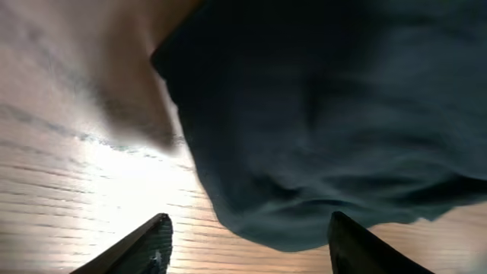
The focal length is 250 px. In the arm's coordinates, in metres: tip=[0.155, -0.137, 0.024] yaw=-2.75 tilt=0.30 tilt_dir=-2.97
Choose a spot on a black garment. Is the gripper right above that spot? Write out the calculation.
Black garment: pixel (329, 90)
Going straight down, the gripper lands at: (224, 174)
Error right in the picture ≈ 0.051 m
Error up in the picture ≈ 0.039 m
Picture right, in the arm's axes = (cos(yaw), sin(yaw)) = (cos(-2.75), sin(-2.75)) = (-0.924, -0.382)
Picture up, in the arm's axes = (-sin(yaw), cos(yaw)) = (0.382, -0.924)
Move = error right × picture right + error up × picture up = 0.051 × (-0.924, -0.382) + 0.039 × (0.382, -0.924) = (-0.032, -0.056) m
Goal = tip + move = (0.155, -0.137) + (-0.032, -0.056) = (0.123, -0.193) m
Distance to move = √((-0.032)² + (-0.056)²) = 0.064 m
Lined up (within 0.02 m)? 0.064 ≥ 0.02, so no
